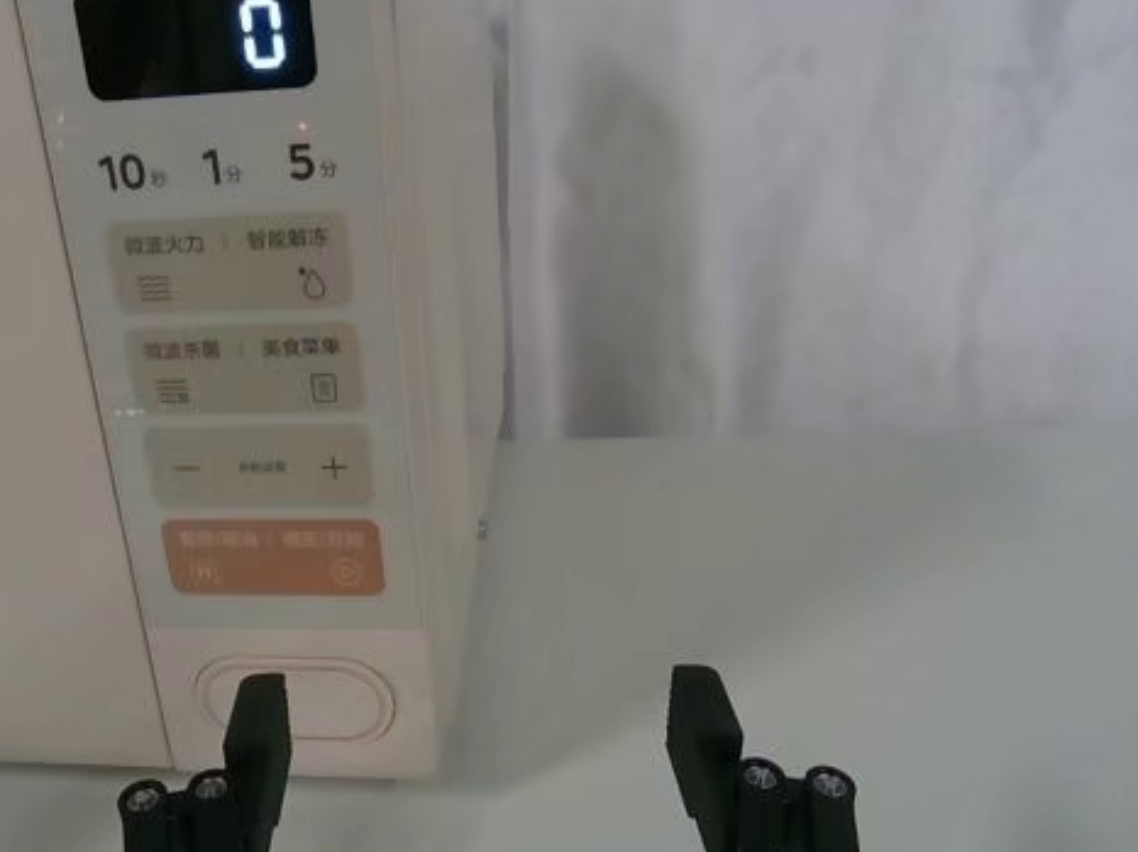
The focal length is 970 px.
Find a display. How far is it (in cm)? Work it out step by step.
Location: (221, 32)
Opposite edges: (82, 46), (311, 27)
Apparent span = √((311 - 82)² + (46 - 27)²) = 230 px
Real span ≈ 5.1 cm
Depth = focal length · real span / apparent span = 970 · 5.1 / 230 = 21.5 cm
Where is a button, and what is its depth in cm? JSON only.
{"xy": [340, 701], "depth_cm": 26.8}
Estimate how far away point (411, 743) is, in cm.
27.2
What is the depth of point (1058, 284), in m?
0.529
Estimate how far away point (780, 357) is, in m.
0.564
